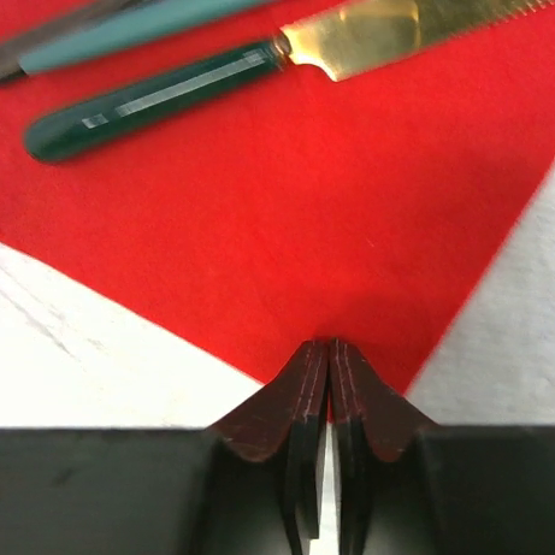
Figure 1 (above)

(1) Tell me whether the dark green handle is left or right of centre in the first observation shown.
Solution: Left.
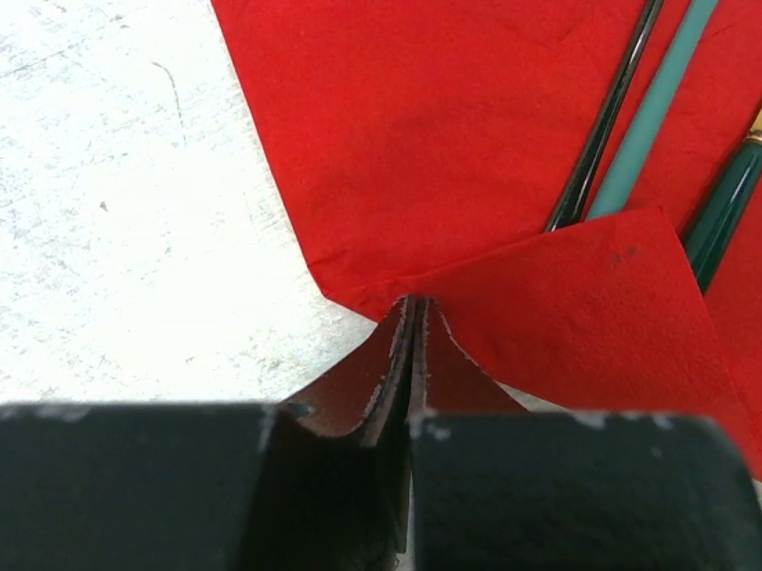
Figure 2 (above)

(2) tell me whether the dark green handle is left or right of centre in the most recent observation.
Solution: Right.
